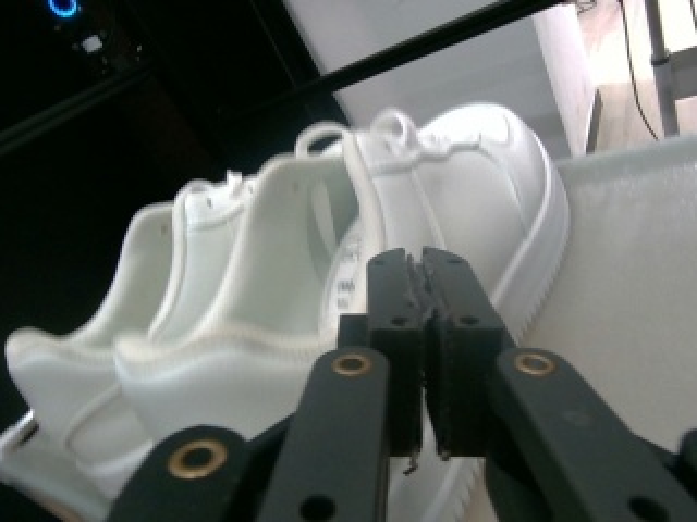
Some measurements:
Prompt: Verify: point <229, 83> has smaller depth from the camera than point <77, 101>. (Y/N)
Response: N.

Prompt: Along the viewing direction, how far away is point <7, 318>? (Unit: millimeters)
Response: 1070

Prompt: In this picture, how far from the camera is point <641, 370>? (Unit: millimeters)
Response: 163

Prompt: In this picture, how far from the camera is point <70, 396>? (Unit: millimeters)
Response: 195

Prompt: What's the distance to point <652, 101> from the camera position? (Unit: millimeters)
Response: 1403

